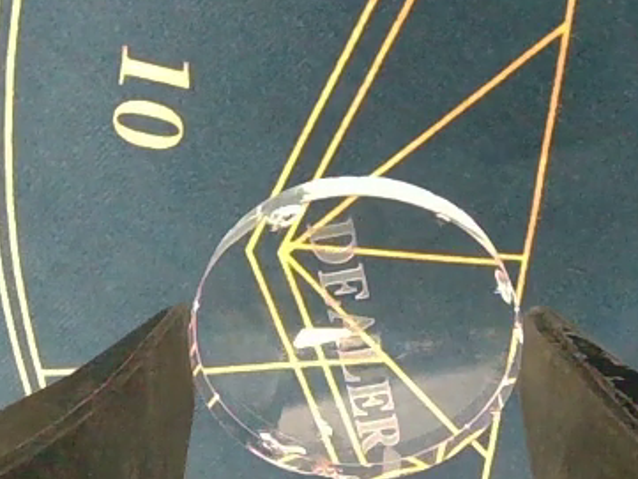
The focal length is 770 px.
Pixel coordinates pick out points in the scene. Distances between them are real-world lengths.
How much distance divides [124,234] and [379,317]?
0.076 meters

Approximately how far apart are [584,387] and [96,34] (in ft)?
0.429

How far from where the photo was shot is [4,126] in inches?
7.27

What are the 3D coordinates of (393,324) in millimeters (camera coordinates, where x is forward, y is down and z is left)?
(151, 17, -15)

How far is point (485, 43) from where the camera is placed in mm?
169

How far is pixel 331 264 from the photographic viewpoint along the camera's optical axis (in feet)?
0.494

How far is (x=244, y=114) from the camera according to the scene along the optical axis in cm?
17.9

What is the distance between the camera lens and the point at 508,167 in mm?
180

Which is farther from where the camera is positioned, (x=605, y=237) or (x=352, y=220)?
(x=605, y=237)

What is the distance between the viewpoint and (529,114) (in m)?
0.174

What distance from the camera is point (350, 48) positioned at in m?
0.171

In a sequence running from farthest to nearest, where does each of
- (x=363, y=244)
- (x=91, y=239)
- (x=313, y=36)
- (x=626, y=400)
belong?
(x=91, y=239), (x=313, y=36), (x=363, y=244), (x=626, y=400)

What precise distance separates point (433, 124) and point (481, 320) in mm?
50

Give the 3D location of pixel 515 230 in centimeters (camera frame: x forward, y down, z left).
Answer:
(18.6, -0.2, -4.9)

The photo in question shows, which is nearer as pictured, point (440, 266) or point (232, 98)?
point (440, 266)

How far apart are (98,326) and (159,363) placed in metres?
0.092

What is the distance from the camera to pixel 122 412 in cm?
10.2
